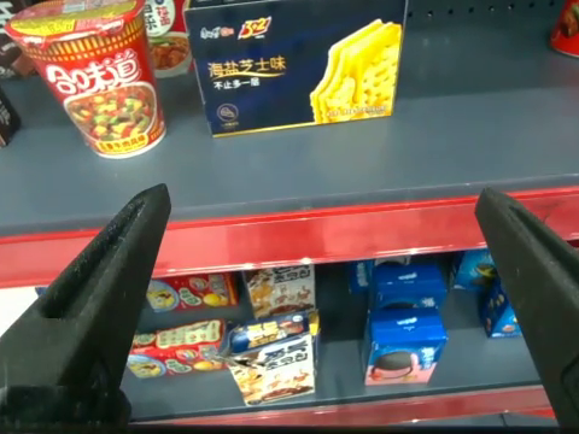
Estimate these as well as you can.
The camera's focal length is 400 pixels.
Tell me the distance between the camera and the point at <72, 294>. Reply in plain English. -> 8.3 centimetres, roughly.
Find the distance between the point at <118, 344> and the camera. Reply in plain English. -> Roughly 8.9 centimetres.
So which is further, the point at <23, 367> or the point at <328, 140>? Reply in plain English. -> That's the point at <328, 140>.
